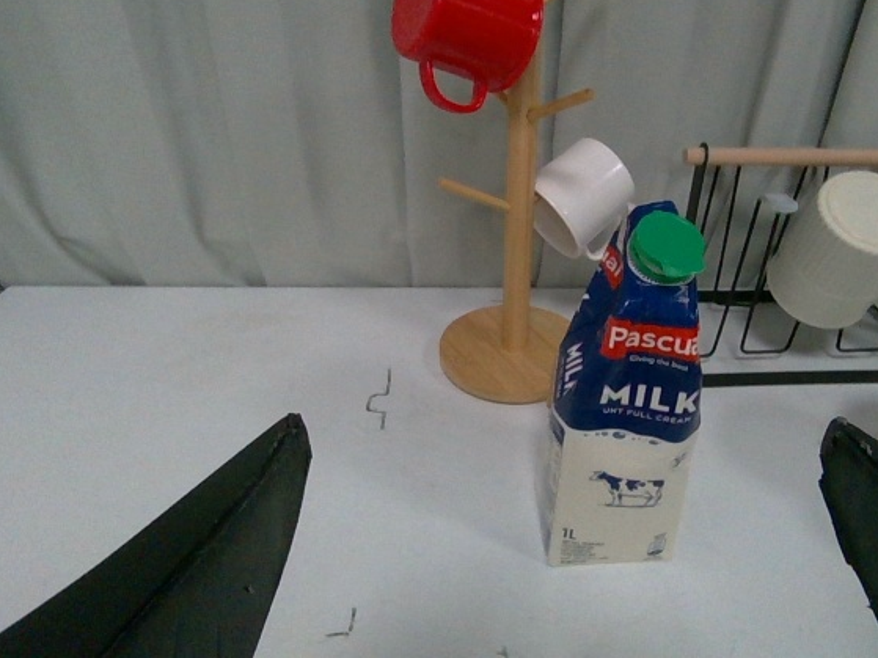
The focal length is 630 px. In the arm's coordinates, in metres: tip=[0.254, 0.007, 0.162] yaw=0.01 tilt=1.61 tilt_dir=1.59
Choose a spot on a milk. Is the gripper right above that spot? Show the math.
Milk: at (625, 407)
Going straight down, the gripper lands: below the image
Error right in the image ≈ 0.056 m
Error up in the image ≈ 0.154 m
Image right, in the arm's axes = (cos(yaw), sin(yaw)) = (cos(0.01), sin(0.01)) = (1.000, 0.010)
Image up, in the arm's axes = (-sin(yaw), cos(yaw)) = (-0.010, 1.000)
Move = error right · image right + error up · image up = 0.056 · (1.000, 0.010) + 0.154 · (-0.010, 1.000) = (0.054, 0.155) m
Goal = tip + move = (0.254, 0.007) + (0.054, 0.155) = (0.308, 0.162) m
Distance to move = √(0.054² + 0.155²) = 0.164 m
Lined up (within 0.02 m)? 0.164 ≥ 0.02, so no
